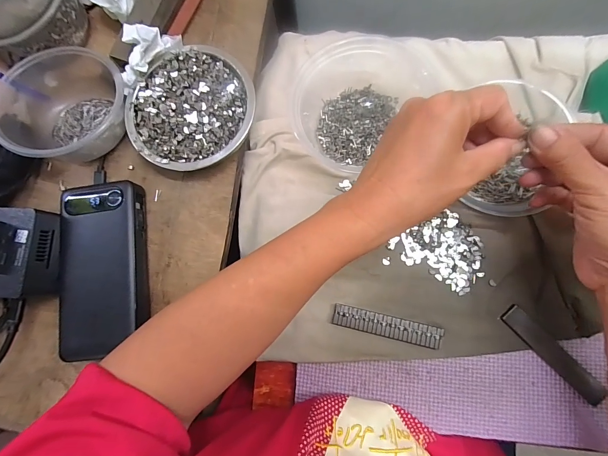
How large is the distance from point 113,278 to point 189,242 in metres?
0.071

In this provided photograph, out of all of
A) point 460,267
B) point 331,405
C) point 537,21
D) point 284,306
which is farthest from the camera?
point 537,21

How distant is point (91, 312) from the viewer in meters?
0.274

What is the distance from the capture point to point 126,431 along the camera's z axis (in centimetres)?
16.8

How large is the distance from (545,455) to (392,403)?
3.312 feet

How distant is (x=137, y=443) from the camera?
16.7 cm

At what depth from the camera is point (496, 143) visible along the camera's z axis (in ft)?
0.658

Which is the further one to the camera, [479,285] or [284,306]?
[479,285]

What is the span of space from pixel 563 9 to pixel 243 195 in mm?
563

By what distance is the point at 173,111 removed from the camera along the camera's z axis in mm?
293

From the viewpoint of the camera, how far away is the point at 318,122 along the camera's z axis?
333mm

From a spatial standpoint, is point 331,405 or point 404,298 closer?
point 331,405

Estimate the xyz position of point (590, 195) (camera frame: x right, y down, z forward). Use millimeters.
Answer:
(170, -19, 184)

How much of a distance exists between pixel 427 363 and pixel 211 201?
0.834 ft

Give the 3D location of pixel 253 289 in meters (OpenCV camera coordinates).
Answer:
(-0.032, 0.038, 0.195)

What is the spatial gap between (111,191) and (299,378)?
24.9 cm

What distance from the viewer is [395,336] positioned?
28.3cm

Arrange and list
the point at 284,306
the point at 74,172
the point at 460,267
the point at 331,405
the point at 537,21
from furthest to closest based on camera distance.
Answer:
the point at 537,21
the point at 74,172
the point at 460,267
the point at 331,405
the point at 284,306

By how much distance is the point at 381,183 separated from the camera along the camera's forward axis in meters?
0.188

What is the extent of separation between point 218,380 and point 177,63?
285mm

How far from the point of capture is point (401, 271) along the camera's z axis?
11.81 inches

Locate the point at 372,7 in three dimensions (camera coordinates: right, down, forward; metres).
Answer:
(0.102, -0.326, 0.455)
